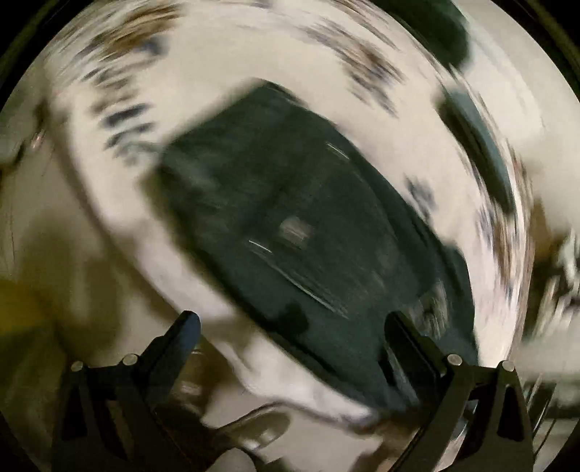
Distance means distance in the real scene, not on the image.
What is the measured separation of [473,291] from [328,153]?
0.925 ft

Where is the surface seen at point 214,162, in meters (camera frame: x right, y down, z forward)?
(-0.057, -0.061, 0.146)

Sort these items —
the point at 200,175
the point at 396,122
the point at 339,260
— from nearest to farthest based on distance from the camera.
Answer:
1. the point at 200,175
2. the point at 339,260
3. the point at 396,122

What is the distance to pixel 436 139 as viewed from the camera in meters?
0.255

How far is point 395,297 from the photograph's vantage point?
0.616ft

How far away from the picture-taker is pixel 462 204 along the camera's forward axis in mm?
250

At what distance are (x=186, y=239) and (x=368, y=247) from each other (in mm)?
147

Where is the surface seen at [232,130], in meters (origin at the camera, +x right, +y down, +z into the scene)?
(-0.047, -0.092, 0.155)

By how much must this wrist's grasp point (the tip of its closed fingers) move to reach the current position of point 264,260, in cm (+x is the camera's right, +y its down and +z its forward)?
(-1.9, -2.5, 2.0)

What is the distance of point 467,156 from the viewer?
0.968ft

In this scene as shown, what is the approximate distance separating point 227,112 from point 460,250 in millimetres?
315

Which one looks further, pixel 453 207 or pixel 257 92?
pixel 453 207

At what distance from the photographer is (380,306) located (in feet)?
0.590

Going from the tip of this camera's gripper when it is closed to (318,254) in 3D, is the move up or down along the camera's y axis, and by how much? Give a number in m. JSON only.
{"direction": "up", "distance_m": 0.029}

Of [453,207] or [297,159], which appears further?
[453,207]

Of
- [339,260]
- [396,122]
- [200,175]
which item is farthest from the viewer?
[396,122]

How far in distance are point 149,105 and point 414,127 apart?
31.8cm

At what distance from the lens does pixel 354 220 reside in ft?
0.603

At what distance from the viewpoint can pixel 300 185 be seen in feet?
0.557

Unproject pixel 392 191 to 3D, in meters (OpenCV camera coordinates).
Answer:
(0.101, -0.055, 0.201)

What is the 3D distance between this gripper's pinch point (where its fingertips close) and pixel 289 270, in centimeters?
3.1

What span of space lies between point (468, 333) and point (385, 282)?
185 millimetres

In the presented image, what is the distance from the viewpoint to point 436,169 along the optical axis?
0.779 feet

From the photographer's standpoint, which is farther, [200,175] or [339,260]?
[339,260]

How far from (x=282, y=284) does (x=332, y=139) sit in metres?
0.138

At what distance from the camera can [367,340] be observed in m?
0.169

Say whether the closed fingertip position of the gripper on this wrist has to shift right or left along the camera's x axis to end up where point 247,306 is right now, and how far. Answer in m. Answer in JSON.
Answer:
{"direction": "left", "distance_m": 0.031}
